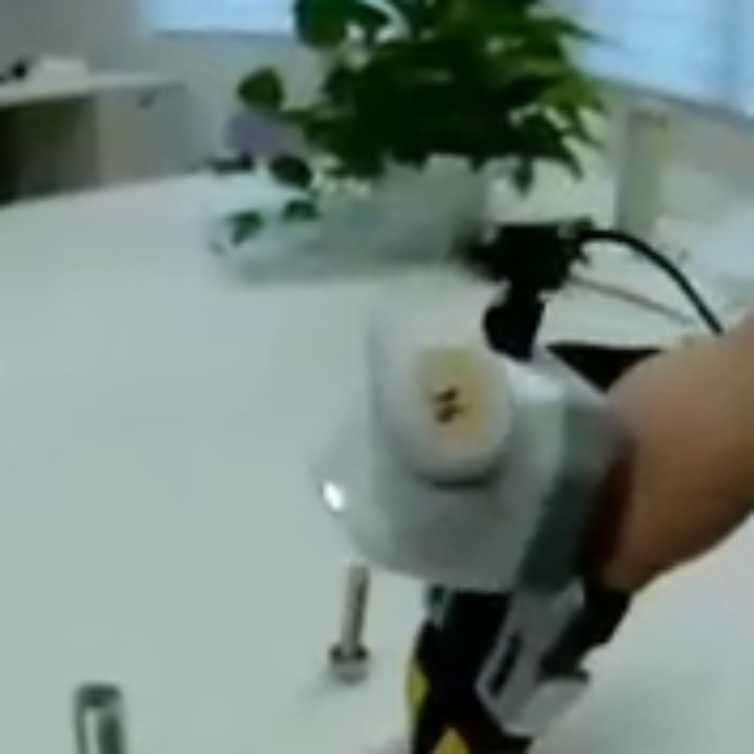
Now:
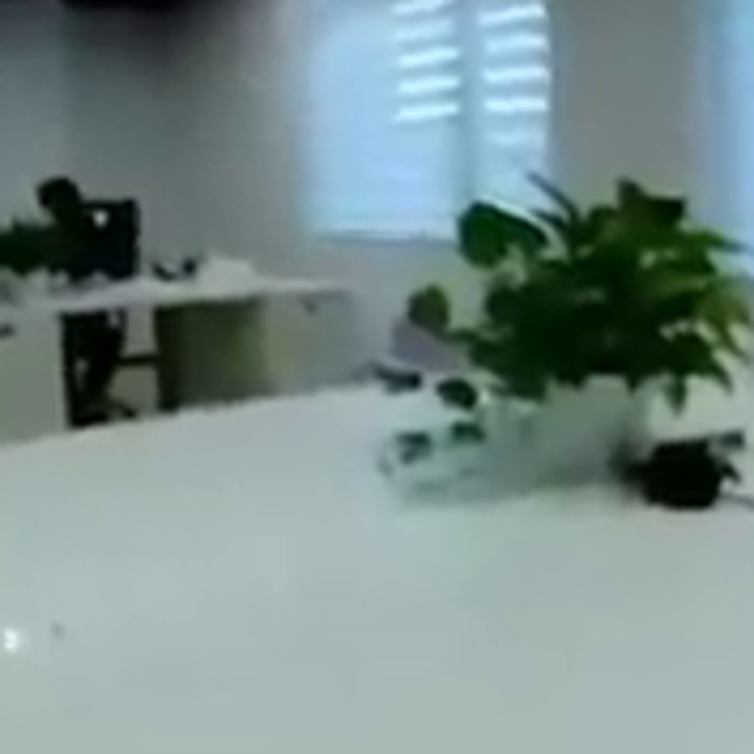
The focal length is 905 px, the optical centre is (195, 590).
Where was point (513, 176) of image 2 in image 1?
out of view
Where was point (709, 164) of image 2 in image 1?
out of view
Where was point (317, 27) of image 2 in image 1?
out of view
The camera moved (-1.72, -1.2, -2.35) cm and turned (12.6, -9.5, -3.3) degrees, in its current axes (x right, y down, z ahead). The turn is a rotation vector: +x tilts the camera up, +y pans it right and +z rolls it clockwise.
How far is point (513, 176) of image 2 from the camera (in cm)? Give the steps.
Match in image 1: out of view, so can't triangulate
Depth by eye ≈ 302.6 cm
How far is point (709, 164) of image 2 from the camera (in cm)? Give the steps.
Match in image 1: out of view, so can't triangulate
Depth by eye ≈ 227.5 cm
